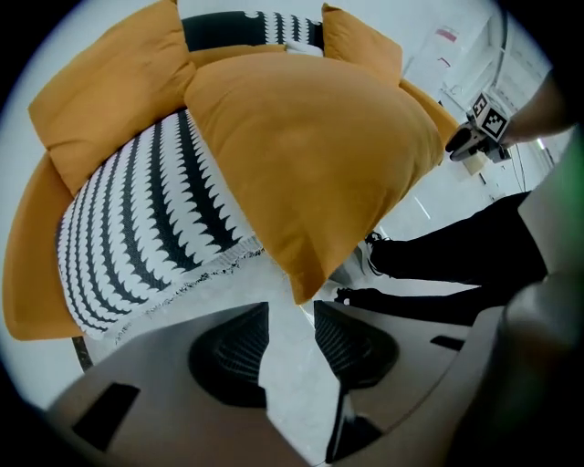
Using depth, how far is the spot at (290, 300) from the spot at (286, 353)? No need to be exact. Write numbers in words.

Nine inches.

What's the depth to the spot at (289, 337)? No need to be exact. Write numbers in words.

Eighteen inches.

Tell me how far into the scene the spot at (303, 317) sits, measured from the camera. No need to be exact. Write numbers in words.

Nineteen inches.

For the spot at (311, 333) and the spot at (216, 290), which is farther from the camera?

The spot at (311, 333).

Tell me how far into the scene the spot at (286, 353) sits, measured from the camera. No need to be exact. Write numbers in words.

Seventeen inches.

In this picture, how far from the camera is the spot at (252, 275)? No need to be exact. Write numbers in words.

Eighteen inches.

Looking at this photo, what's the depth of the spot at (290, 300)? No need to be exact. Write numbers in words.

Twenty inches.

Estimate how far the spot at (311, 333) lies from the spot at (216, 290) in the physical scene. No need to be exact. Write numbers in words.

Fifteen inches.

